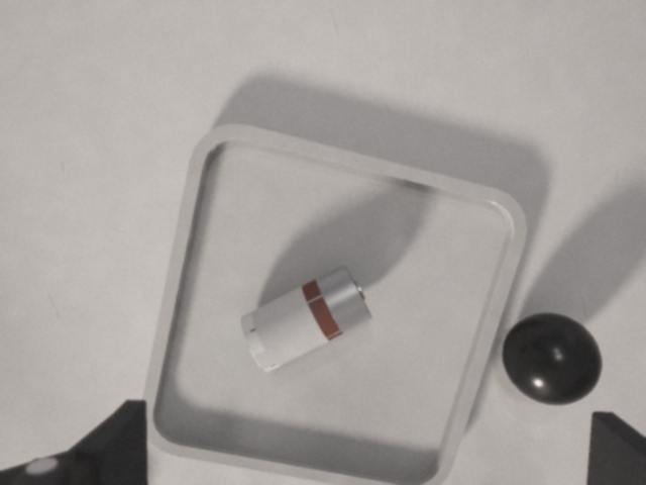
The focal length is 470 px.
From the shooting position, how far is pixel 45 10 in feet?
0.615

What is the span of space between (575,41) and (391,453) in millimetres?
206

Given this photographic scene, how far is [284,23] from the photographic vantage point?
0.194m

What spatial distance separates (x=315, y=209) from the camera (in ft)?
0.675

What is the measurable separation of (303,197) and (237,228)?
3.2cm

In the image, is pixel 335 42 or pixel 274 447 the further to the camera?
pixel 274 447

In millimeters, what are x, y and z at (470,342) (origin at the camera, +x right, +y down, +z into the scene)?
(70, 47, 222)

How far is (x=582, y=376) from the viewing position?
188mm

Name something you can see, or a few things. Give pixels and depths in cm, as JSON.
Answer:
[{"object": "battery", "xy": [305, 318], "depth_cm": 18.8}, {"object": "tray", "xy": [361, 379], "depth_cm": 22.2}, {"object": "ball", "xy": [552, 359], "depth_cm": 19.0}]

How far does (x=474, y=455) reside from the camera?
237 millimetres

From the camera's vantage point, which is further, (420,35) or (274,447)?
(274,447)

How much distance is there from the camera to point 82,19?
0.189 meters

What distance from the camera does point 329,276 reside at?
0.195m

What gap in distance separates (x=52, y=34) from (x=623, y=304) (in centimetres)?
28.1

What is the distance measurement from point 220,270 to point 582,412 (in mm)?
193

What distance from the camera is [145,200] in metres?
0.203

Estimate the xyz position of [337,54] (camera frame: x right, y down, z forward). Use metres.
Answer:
(0.006, -0.079, 0.198)
